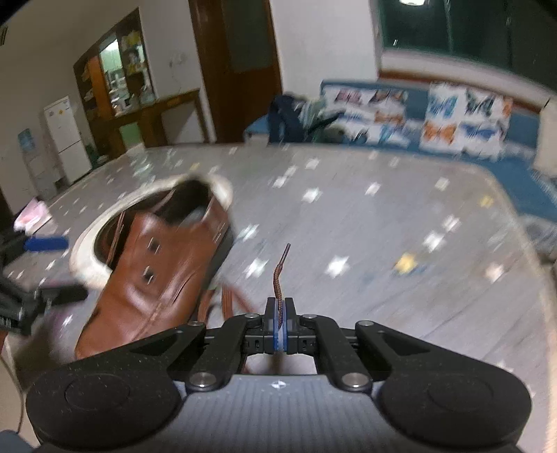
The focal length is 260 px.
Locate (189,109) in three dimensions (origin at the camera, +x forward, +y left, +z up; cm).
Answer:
(240.9, 96.9, 142.2)

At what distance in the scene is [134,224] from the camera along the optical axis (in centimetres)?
22.0

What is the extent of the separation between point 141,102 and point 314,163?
2.721m

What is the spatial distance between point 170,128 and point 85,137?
2384 millimetres

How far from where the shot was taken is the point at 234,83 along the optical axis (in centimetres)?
227.3

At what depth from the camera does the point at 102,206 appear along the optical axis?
50.3 centimetres

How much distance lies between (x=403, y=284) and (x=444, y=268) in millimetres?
58

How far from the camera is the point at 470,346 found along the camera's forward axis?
16.7 cm

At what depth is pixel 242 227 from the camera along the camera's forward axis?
347 mm

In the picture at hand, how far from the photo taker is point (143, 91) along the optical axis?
7.245ft

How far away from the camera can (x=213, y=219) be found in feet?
0.895

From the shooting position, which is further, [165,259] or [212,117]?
[212,117]

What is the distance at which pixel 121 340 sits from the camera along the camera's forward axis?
17.6 cm

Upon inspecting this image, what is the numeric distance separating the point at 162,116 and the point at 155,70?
603 mm

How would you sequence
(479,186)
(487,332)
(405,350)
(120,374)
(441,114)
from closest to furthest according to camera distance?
(120,374) < (405,350) < (487,332) < (479,186) < (441,114)

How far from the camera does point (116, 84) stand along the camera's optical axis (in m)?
3.319

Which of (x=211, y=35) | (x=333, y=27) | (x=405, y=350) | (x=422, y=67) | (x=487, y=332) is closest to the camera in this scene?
(x=405, y=350)

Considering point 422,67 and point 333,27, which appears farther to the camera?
point 422,67

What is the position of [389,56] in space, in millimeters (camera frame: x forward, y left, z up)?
(1712, -989, 1650)

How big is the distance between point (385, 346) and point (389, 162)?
0.470 meters

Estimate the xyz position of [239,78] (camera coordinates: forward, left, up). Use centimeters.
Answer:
(222.0, 40.1, 164.7)

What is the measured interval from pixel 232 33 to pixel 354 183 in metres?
2.542
